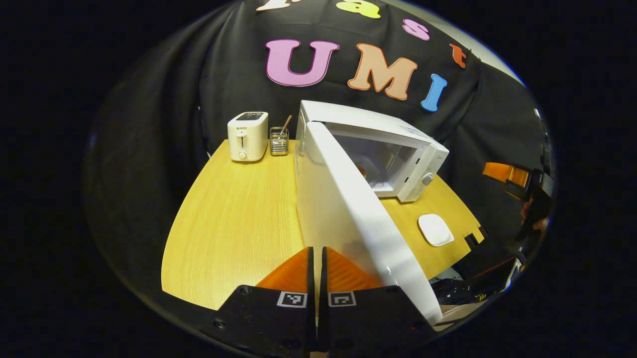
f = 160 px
Query: Compare the microwave seen at 378,134 with the open door seen at 349,219: which one is closer to the camera?
Result: Should be the open door.
Query: Is the white toaster seen at 247,136 further back in the scene than the point at 387,102? Return a boolean.
Result: False
Query: Which is farther away in this picture, the point at 380,225 or the point at 397,136?
Result: My answer is the point at 397,136.
Query: Could you tell me how far apart the microwave seen at 378,134 and the open door seen at 349,219 really are?
Result: Roughly 26.0 centimetres in a straight line.
